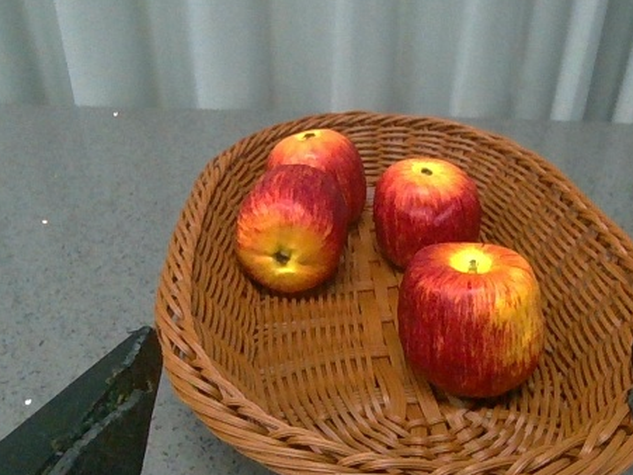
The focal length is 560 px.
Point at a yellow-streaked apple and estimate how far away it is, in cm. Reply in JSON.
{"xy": [291, 215], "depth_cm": 30.5}
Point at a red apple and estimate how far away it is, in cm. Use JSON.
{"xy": [469, 314], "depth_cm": 23.6}
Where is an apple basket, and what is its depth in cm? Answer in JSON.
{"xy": [301, 378], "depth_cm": 27.8}
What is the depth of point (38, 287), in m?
0.359
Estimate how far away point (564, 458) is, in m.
0.177
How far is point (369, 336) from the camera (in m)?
0.311
